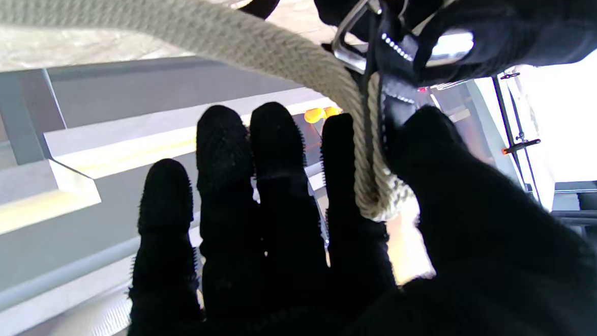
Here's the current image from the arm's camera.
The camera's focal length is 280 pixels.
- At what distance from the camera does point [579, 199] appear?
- 138.9 inches.
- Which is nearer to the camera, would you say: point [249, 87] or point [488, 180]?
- Point [488, 180].
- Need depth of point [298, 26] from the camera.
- 18.0 inches.
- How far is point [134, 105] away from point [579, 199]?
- 194.5 inches.
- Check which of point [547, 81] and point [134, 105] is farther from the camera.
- Point [547, 81].
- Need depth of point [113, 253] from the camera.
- 13.0 inches.
